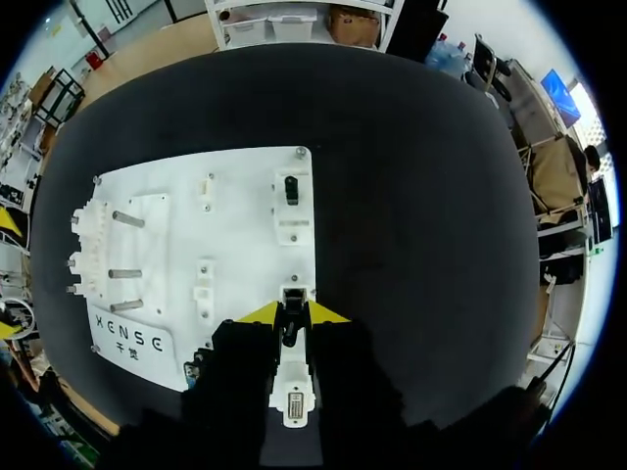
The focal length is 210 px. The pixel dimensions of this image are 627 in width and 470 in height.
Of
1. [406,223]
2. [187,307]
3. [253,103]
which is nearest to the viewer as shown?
[187,307]

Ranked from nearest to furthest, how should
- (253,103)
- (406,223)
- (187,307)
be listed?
(187,307) < (406,223) < (253,103)

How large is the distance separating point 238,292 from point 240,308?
14 millimetres

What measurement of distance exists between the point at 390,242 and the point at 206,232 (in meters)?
0.166

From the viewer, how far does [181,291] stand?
16.0 cm

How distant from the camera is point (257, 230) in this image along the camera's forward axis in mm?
172

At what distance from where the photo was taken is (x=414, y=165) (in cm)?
19.5

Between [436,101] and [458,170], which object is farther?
[436,101]

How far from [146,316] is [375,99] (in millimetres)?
360

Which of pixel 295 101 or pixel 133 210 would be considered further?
pixel 295 101

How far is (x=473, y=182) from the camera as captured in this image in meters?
0.196

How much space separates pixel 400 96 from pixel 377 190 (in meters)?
0.158

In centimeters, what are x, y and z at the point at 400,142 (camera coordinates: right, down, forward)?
(11.0, -9.7, 20.0)

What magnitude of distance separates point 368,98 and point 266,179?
0.167 meters

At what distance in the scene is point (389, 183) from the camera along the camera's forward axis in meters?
0.189

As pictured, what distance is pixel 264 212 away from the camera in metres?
0.175

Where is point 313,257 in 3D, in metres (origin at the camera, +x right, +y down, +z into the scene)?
(0.009, 0.023, 0.167)

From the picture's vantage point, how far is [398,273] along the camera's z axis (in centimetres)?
17.4

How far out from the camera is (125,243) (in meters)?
0.162

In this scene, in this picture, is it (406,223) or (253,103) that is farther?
(253,103)

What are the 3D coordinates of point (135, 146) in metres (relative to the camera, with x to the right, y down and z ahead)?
(-0.220, -0.109, 0.192)

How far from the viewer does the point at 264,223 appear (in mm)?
173

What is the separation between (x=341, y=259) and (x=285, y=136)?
132 millimetres
